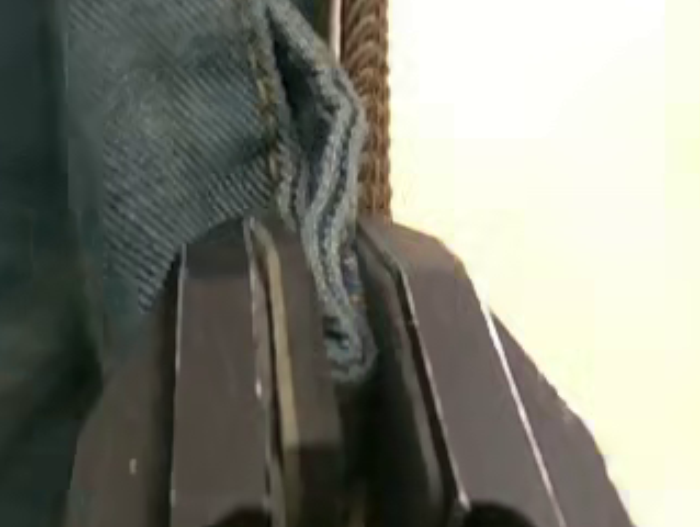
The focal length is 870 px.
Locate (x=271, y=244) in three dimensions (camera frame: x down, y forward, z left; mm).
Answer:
(-2, 77, 7)

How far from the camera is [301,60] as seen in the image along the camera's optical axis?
0.108 m

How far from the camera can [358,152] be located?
4.02 inches

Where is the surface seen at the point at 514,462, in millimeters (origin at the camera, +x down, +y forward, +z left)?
(14, 63, -11)

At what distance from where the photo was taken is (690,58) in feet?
1.071

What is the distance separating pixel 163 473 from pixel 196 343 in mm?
11

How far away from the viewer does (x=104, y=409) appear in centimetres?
6.5

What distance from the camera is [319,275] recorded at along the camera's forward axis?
0.265ft

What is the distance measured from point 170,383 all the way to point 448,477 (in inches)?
0.85

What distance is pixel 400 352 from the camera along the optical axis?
2.76 inches

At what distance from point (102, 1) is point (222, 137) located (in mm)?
30

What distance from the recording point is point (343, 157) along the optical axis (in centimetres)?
10.0

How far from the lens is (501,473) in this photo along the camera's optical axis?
62 millimetres

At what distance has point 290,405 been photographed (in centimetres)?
6.3

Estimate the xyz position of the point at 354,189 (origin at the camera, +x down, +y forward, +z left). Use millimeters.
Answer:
(-8, 97, 0)

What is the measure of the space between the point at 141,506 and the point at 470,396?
2.6 centimetres

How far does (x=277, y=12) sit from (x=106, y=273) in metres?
0.040

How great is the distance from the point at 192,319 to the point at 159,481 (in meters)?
0.014
